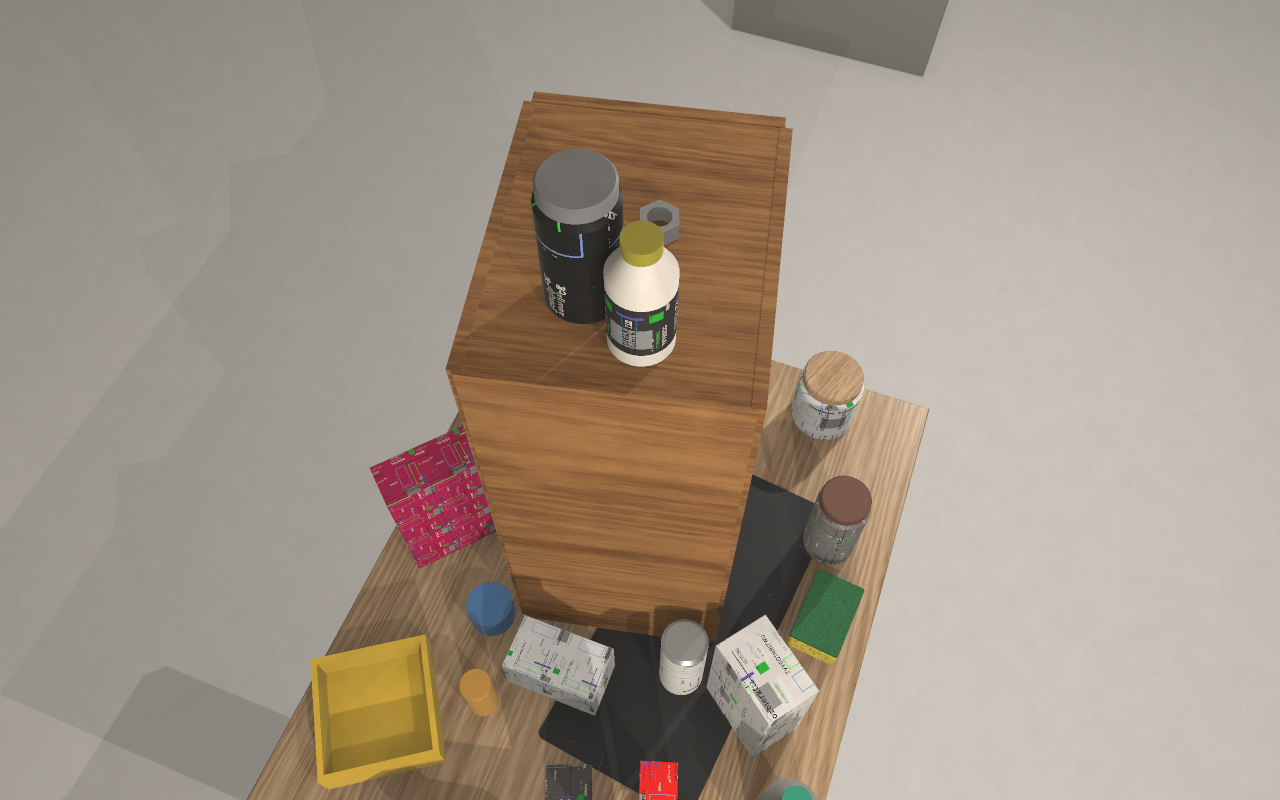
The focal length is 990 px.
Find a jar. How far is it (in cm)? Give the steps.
Position in the image: (837, 519)
Endpoints: (812, 509), (861, 531)
Span in the image = √((861 − 812)² + (531 − 509)²) = 54 px
Physical span ≈ 6.3 cm
Depth = focal length × physical span / span in the image = 990 × 6.3 / 54 = 115.5 cm
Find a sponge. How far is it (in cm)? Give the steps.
Position in the image: (825, 617)
Endpoints: (809, 654), (842, 579)
Span in the image = √((842 − 809)² + (654 − 579)²) = 82 px
Physical span ≈ 10.2 cm
Depth = focal length × physical span / span in the image = 990 × 10.2 / 82 = 123.1 cm
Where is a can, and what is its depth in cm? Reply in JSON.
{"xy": [683, 656], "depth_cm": 109.0}
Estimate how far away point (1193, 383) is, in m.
2.371
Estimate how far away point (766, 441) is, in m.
1.381
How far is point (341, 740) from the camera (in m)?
1.172
